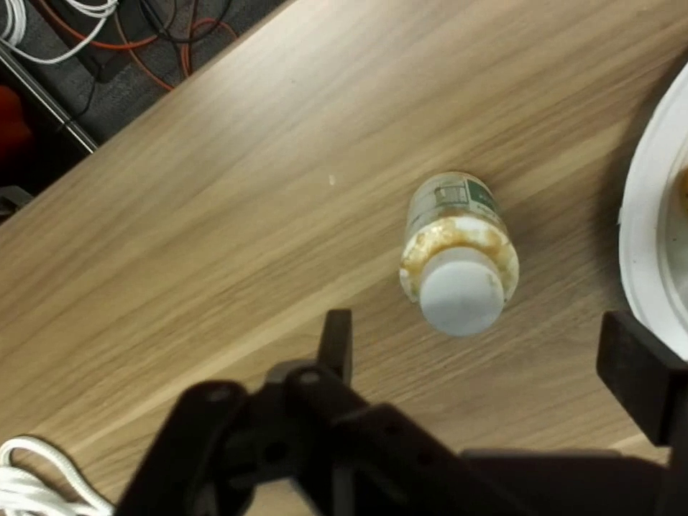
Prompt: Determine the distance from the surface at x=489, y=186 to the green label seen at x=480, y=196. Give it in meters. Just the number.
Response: 0.041

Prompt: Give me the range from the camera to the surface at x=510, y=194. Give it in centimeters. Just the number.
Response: 24.4

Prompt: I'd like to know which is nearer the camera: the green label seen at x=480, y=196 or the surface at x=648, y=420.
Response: surface at x=648, y=420

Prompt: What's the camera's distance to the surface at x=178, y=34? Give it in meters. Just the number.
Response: 1.300

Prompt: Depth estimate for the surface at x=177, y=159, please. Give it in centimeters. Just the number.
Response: 26.4

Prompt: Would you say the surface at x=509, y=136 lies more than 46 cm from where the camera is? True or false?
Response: false

